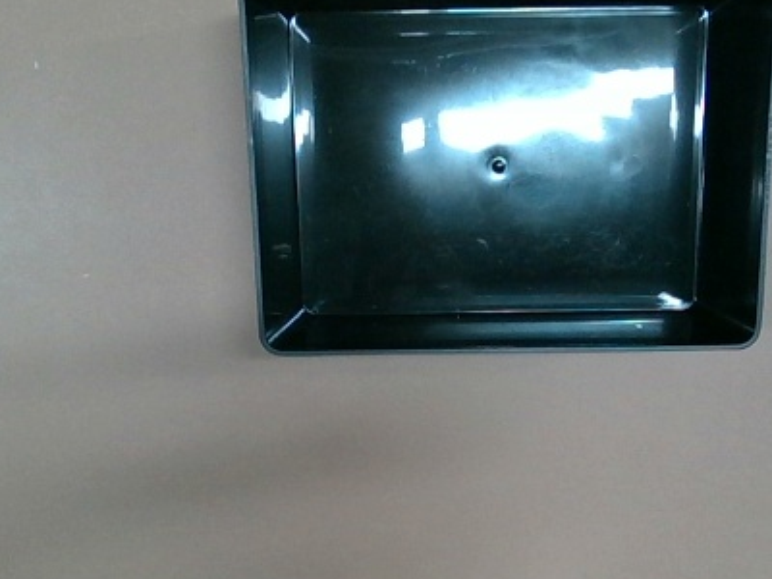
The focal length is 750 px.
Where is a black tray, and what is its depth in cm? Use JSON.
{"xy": [512, 141], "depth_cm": 54.9}
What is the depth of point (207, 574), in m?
0.626
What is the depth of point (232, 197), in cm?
56.0
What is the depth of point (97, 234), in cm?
56.7
